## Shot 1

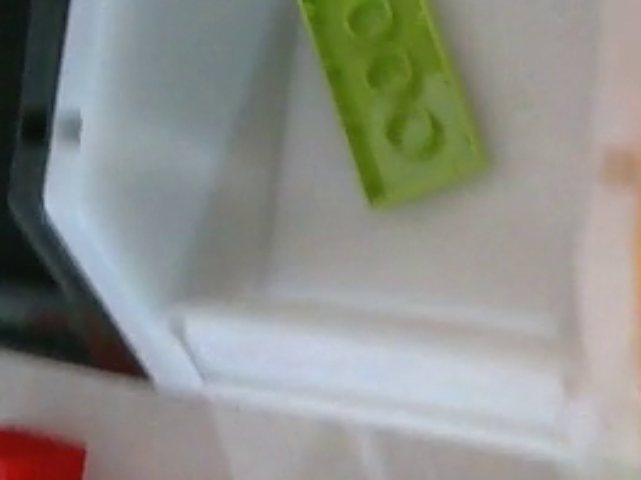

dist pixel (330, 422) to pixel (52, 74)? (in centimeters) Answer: ~11.4 cm
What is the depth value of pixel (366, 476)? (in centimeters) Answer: It's about 25.2 cm away.
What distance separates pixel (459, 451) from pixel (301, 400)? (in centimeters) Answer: They're about 4.6 cm apart.
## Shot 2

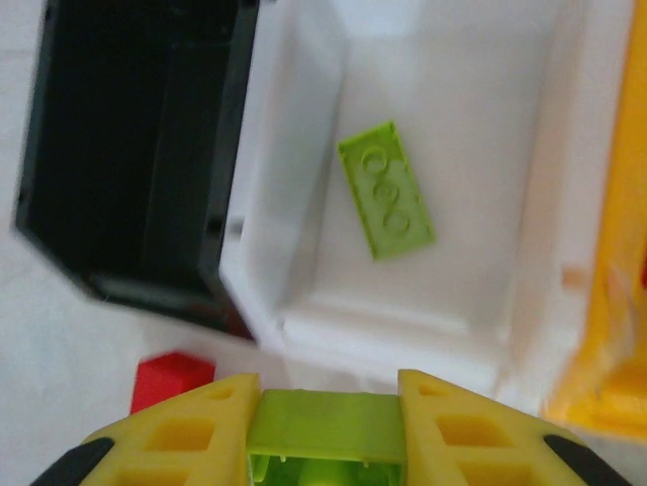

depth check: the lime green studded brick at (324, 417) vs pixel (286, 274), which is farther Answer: Pixel (286, 274) is further.
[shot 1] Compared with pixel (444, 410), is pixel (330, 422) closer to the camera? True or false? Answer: false
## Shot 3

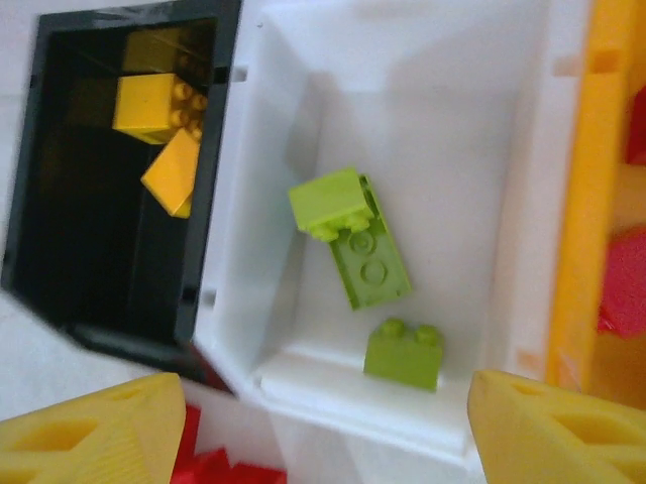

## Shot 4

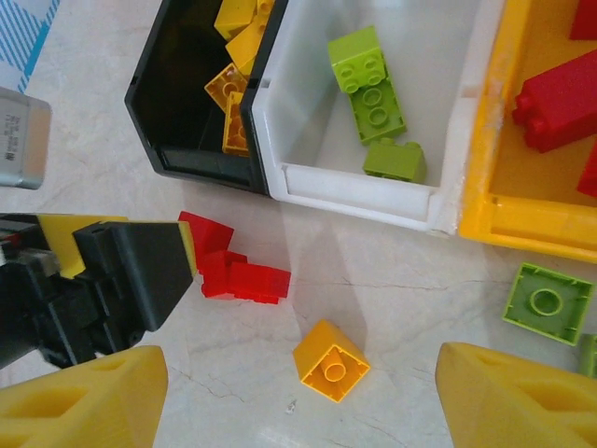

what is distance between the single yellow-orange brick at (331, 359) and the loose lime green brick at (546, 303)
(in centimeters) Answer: Somewhere around 11.7 cm.
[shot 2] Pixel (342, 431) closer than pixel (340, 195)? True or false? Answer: true
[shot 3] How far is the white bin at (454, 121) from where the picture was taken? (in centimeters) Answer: Its depth is about 20.0 cm.
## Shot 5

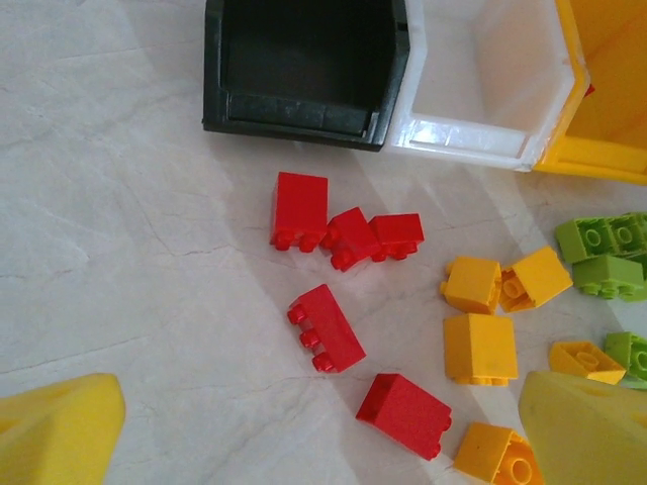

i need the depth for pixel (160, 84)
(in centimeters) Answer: Pixel (160, 84) sits about 28.2 cm away.
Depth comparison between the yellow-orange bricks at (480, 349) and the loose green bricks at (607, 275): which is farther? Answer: The loose green bricks, by depth.
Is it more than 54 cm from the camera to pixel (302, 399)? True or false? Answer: false
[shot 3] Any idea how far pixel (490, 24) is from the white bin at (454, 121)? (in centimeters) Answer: That's roughly 6.3 cm.
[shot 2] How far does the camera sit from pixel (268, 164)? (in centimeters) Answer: Looks like 15.5 cm.
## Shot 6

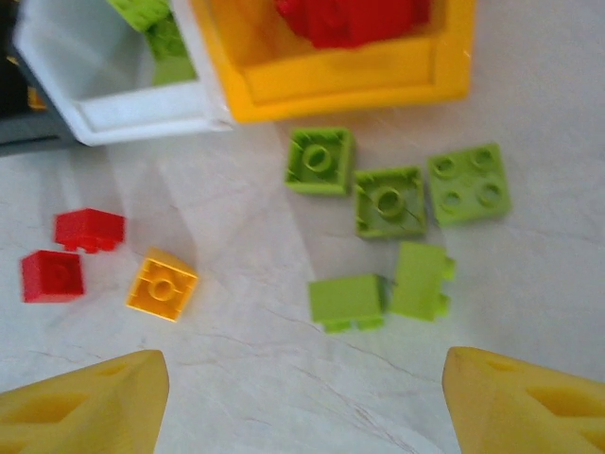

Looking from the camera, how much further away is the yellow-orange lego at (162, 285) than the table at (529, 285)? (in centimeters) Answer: Roughly 5.4 cm.
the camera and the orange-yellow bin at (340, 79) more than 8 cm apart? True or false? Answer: true
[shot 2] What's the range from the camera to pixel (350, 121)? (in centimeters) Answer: It's 21.6 cm away.
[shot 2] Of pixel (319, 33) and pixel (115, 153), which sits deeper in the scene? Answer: Pixel (115, 153), it's more distant.
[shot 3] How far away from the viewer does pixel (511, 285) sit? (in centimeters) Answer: Roughly 12.7 cm from the viewpoint.
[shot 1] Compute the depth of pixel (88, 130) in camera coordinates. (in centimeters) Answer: Its depth is about 20.1 cm.
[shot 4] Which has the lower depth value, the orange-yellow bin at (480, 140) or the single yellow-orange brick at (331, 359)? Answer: The orange-yellow bin, it seems.
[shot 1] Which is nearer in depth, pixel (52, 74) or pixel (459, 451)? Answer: It looks like pixel (52, 74) is nearer.
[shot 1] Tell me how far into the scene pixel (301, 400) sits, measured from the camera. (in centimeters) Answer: It's roughly 22.6 cm from the lens.
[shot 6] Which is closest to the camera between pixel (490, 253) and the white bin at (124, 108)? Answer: That's pixel (490, 253).
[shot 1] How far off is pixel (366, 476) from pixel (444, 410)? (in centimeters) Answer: Around 5.4 cm.
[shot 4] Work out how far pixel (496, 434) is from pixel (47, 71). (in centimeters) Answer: 62.8 cm
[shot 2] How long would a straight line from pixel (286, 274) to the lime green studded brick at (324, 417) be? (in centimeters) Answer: 11.0 cm or so.
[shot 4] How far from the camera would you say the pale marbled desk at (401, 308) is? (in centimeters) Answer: The pale marbled desk at (401, 308) sits about 22.9 cm away.
